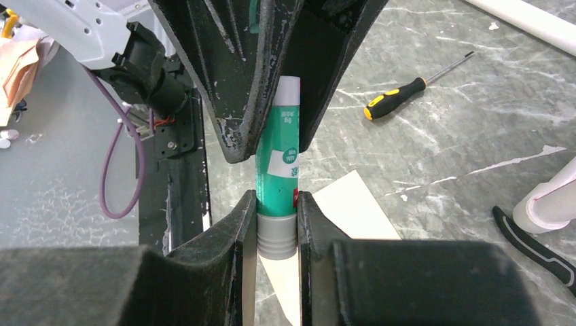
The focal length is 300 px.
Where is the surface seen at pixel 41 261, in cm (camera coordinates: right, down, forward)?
(-2.8, 1.1, 3.3)

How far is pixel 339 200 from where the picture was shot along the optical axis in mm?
369

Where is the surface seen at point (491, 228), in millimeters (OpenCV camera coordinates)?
(213, 72, 314)

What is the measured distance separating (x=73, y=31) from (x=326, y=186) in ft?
1.100

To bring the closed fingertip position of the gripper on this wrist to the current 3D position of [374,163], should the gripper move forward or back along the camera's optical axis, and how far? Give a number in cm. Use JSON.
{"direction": "forward", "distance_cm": 22.4}

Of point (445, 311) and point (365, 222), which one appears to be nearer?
point (445, 311)

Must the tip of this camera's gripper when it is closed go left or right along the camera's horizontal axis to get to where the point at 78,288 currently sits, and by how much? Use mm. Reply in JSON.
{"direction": "left", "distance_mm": 17}

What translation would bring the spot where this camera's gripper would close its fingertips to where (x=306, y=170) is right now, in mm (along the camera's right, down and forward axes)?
(23, -6, 248)

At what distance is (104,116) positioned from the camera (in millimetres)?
542

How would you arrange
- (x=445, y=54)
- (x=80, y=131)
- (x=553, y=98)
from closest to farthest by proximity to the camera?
(x=553, y=98)
(x=445, y=54)
(x=80, y=131)

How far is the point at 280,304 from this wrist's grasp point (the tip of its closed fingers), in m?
0.253

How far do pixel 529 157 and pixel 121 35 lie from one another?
49.3 centimetres

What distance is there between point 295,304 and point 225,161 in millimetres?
218

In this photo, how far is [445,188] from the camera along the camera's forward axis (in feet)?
1.114

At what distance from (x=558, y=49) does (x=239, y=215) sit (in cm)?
44.5

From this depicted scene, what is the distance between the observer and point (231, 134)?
111 millimetres

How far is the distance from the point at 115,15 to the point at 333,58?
34.7 cm

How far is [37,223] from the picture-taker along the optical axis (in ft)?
1.660

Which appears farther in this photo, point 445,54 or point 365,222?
point 445,54

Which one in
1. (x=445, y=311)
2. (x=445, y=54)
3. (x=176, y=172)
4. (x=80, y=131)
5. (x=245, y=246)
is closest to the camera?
(x=445, y=311)

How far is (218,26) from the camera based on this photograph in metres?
0.101

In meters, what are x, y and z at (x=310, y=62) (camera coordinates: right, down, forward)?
(0.007, -0.041, 0.122)

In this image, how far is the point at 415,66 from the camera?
0.399 m

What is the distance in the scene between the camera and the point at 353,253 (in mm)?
33

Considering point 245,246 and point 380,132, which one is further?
point 380,132

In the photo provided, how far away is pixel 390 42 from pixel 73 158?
574 mm

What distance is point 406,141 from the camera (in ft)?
1.215
